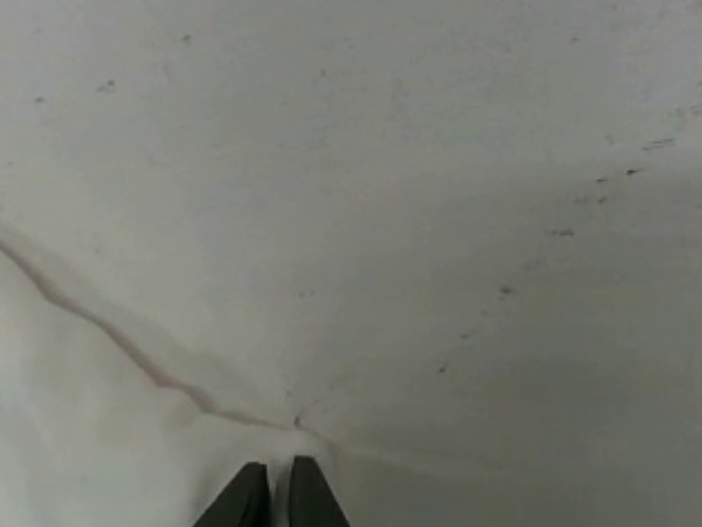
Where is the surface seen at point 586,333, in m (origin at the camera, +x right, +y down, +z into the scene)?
(0.034, 0.010, 0.129)

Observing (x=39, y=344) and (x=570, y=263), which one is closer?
(x=570, y=263)

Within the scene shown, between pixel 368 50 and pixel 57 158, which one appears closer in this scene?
pixel 368 50

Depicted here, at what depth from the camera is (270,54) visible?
14.6 centimetres

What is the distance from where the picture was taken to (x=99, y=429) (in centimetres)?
18.0

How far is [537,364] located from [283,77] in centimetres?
6.1

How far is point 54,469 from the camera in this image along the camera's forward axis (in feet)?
0.62

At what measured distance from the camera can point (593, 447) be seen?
0.428 feet

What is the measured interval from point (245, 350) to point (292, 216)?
2.7 cm

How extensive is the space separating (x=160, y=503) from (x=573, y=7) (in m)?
0.12

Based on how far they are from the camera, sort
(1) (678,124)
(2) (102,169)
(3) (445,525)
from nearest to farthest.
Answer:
(1) (678,124) < (3) (445,525) < (2) (102,169)

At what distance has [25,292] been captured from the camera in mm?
182

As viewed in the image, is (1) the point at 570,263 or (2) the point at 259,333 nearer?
(1) the point at 570,263

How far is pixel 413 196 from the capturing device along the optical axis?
0.453 ft

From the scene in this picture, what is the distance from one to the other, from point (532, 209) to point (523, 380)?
26 millimetres

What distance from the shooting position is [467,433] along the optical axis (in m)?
0.14

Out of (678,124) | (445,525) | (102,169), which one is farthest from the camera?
(102,169)

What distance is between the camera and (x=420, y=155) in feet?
0.45

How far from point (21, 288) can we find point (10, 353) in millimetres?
16

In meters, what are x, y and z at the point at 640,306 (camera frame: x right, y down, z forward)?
(0.040, 0.006, 0.125)

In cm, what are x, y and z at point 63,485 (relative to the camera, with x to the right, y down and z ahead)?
(-6.4, 4.9, 18.9)

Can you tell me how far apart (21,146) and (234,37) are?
0.182 ft

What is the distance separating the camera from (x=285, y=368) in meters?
0.15
